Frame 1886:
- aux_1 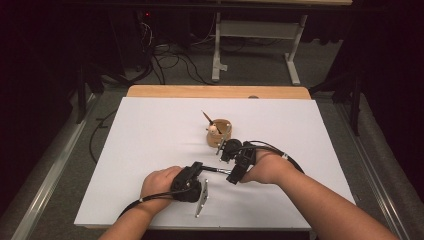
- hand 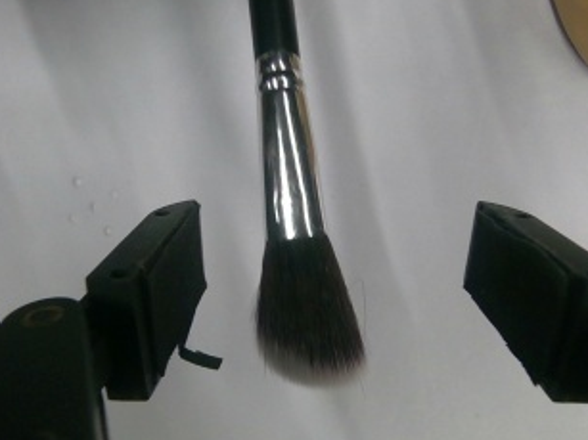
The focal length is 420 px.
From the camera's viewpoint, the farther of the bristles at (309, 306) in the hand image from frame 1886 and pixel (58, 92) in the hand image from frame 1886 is pixel (58, 92) in the hand image from frame 1886.
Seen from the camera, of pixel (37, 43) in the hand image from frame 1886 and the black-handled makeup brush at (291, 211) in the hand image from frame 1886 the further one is pixel (37, 43) in the hand image from frame 1886.
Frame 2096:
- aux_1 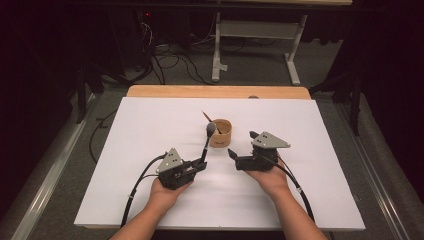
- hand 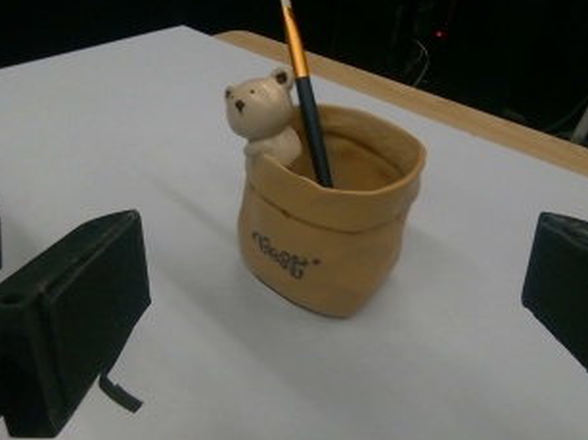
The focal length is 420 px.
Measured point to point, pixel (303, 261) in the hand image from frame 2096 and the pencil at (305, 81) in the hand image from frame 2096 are 8.6 cm apart.
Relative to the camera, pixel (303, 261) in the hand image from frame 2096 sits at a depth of 18.1 cm.
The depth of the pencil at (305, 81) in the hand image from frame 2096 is 19.8 cm.
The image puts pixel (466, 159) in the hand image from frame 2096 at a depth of 32.0 cm.
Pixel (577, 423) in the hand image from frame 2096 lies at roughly 16.7 cm from the camera.
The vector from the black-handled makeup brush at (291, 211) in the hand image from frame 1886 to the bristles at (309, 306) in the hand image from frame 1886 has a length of 2.3 cm.
